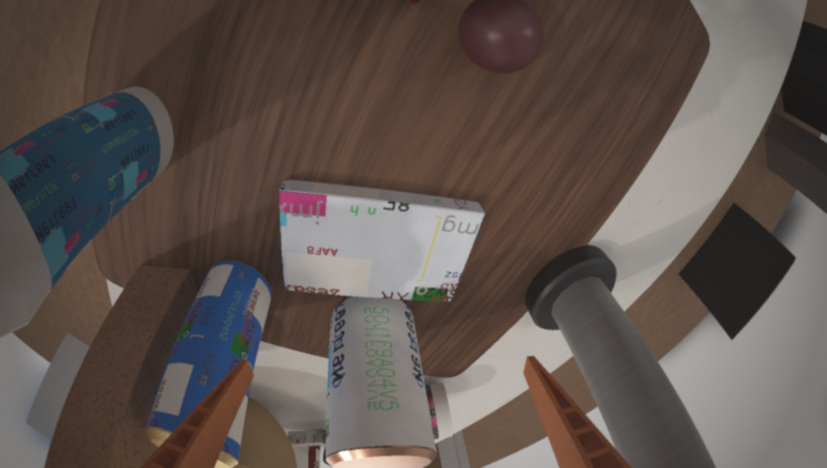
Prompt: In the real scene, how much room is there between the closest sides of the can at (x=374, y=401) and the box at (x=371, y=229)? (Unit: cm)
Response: 0.5

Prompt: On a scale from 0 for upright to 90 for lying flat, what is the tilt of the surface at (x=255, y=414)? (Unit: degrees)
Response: 35

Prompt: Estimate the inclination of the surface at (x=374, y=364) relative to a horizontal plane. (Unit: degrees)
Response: 90

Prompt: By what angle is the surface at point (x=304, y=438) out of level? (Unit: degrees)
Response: 88

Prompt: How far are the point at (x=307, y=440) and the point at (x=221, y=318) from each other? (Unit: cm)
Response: 35.5

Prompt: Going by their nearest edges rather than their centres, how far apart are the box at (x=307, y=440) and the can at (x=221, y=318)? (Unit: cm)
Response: 29.2

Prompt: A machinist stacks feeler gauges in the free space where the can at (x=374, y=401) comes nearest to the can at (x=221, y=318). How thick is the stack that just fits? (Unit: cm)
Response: 4.9

